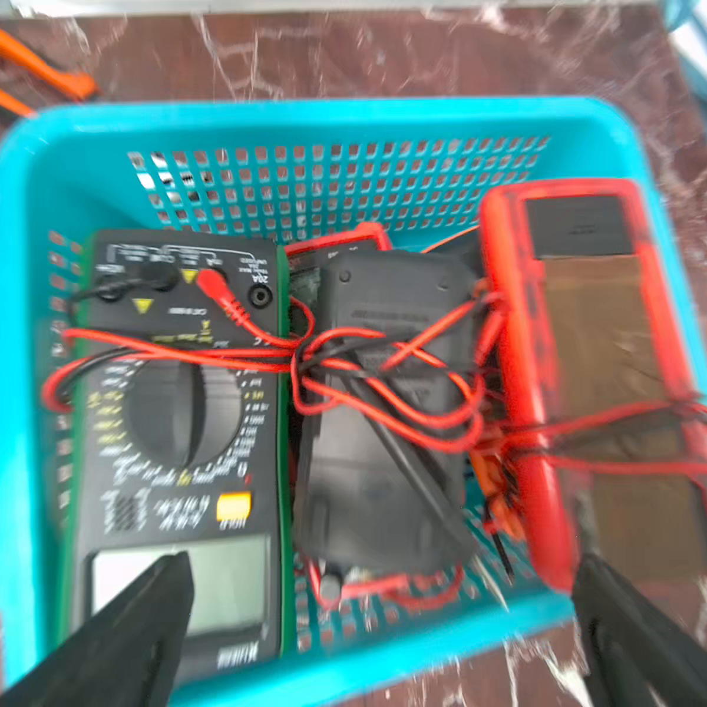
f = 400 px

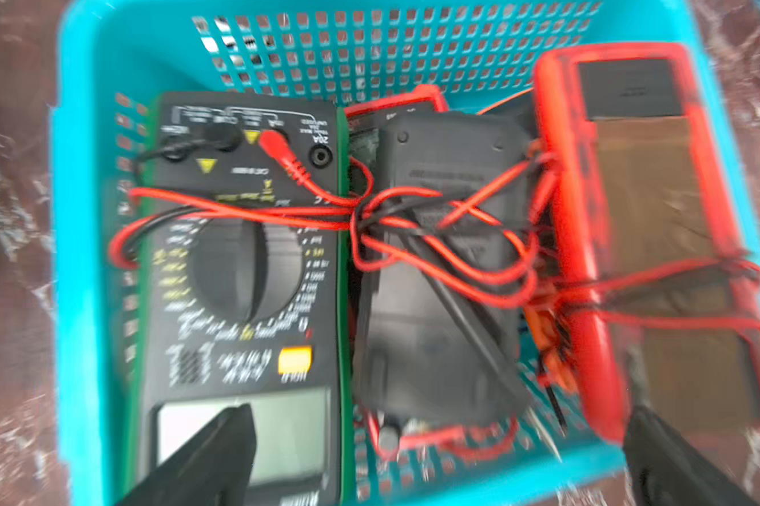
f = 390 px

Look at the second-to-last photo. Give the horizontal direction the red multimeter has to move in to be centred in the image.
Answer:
Left
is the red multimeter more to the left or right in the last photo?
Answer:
Right
